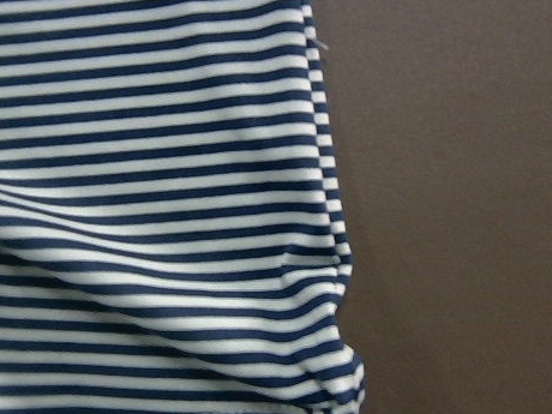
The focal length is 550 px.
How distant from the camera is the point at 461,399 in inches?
6.39

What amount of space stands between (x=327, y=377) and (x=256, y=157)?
63mm

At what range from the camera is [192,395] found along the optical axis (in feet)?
0.52

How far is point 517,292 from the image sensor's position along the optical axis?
161 mm

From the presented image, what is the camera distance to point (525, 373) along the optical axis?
161 millimetres

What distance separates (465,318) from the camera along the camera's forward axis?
0.531 ft

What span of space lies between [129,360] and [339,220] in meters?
0.07

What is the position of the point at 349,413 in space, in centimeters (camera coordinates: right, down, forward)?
(2.0, 5.5, 15.1)

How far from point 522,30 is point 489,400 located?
107 millimetres

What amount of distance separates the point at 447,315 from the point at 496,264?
0.02 metres

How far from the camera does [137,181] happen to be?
16.1cm

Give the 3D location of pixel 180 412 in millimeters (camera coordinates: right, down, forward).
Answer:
(-27, 58, 159)

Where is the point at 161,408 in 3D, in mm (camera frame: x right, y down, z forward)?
(-33, 57, 160)

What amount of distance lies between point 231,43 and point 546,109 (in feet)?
0.30

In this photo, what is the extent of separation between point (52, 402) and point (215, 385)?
0.05 metres

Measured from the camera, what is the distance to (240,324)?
0.15 metres

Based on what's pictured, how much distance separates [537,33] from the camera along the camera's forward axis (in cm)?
15.9

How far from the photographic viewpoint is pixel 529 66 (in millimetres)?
160
